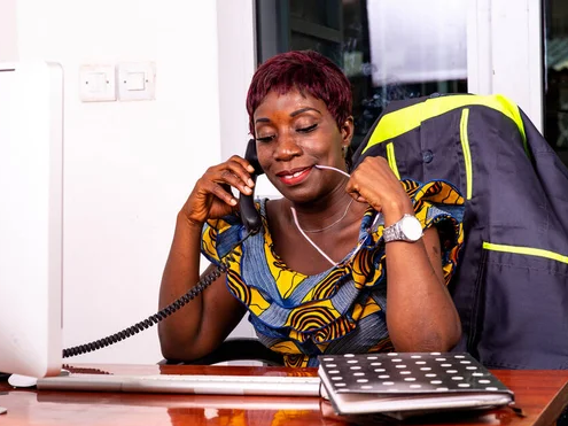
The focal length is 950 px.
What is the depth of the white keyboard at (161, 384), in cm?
132.9
